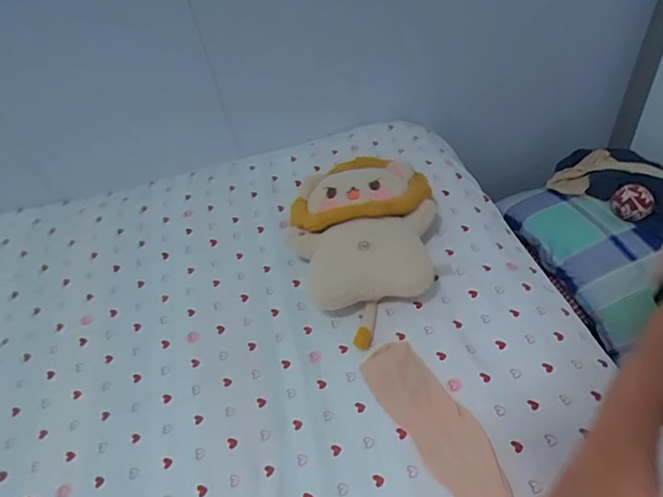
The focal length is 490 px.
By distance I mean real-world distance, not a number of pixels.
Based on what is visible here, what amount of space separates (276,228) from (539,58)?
26.19 inches

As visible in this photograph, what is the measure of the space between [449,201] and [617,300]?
39.1 centimetres

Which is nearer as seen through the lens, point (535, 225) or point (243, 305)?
point (243, 305)

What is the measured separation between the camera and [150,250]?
0.96 m

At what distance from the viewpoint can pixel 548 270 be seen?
43.09 inches

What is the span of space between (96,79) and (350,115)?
1.635 feet

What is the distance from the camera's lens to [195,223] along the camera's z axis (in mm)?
980

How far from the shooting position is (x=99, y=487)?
2.210 ft

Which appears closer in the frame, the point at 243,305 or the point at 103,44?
the point at 103,44

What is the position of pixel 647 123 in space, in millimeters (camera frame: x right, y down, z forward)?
(854, -338, 1261)

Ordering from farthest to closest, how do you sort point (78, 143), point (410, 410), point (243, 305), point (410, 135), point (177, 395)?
1. point (410, 135)
2. point (78, 143)
3. point (243, 305)
4. point (177, 395)
5. point (410, 410)

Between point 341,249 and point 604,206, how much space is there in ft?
2.29

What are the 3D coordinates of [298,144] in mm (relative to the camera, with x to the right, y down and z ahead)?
(-74, -241, 1134)

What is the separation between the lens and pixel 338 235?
821 millimetres

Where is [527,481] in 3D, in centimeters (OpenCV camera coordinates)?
(24.2, 28.8, 58.4)

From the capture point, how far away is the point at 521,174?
1245mm

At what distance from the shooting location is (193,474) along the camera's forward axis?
66.8cm

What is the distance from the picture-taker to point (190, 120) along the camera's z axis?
0.92 metres

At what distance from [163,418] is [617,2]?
122.6cm

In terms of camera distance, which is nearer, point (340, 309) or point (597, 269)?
point (340, 309)

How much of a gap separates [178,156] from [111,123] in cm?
16.0

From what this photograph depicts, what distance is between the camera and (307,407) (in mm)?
707

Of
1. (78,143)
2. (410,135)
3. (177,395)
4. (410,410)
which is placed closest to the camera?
(410,410)
